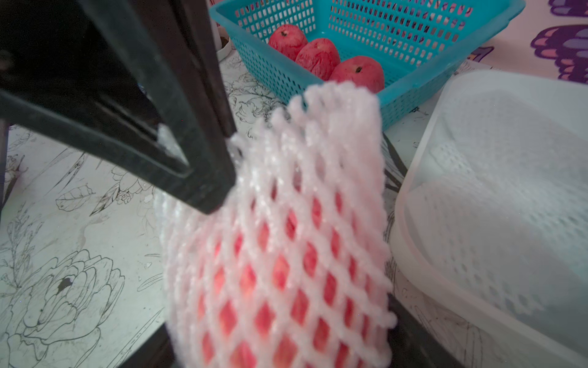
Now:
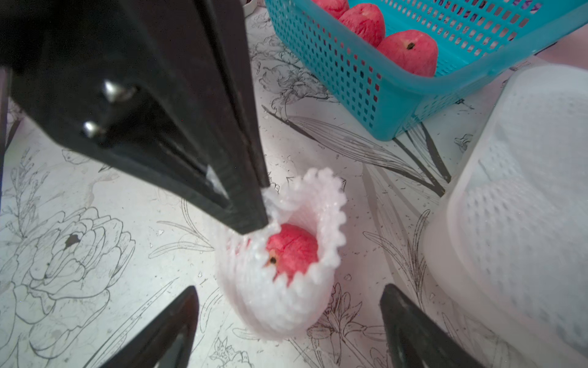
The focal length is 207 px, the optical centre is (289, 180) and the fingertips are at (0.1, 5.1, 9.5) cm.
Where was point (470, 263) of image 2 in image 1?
[423, 254]
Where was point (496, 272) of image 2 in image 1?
[449, 259]
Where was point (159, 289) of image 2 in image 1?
[147, 320]
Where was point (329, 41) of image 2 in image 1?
[287, 75]
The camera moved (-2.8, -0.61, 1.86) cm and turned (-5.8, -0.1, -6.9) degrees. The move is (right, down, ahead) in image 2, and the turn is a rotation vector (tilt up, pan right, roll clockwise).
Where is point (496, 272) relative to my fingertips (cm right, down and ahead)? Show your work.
In image 1: (449, 259)
Lens distortion: small
Without the rotation = (449, 259) rotated by (5.8, 0.1, 6.9) degrees = (435, 254)
Shift in x = 435 − 496 = -61 px
Pixels from centre = 435 − 289 = 146 px
Depth = (focal length × move right − pixels from centre × move ahead) ÷ shift = (207 × (-2.8) − 146 × 1.86) ÷ (-61) = (-579.6 − 271.56) ÷ (-61) = -851.16 ÷ (-61) = 14.0 cm
Right of the camera ≈ 14.1 cm
Down from the camera ≈ 5.8 cm
Offset = (right, down, depth) − fingertips = (14.1, 5.8, 14.0) − (0.1, 5.1, 9.5) = (14.0, 0.7, 4.5) cm
Would closing now pinch that exact spot? no
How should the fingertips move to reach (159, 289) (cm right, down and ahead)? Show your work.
In image 1: (147, 320)
Lens distortion: small
Without the rotation = (147, 320) rotated by (5.8, 0.1, 6.9) degrees = (142, 275)
Shift in x = 142 − 159 = -17 px
Pixels from centre = 142 − 289 = -147 px
Depth = (focal length × move right − pixels from centre × move ahead) ÷ shift = (207 × (-2.8) − (-147) × 1.86) ÷ (-17) = (-579.6 − (-273.42)) ÷ (-17) = -306.18 ÷ (-17) = 18.0 cm
Right of the camera ≈ -11.3 cm
Down from the camera ≈ 8.8 cm
Offset = (right, down, depth) − fingertips = (-11.3, 8.8, 18.0) − (0.1, 5.1, 9.5) = (-11.4, 3.7, 8.5) cm
Would closing now pinch that exact spot? no
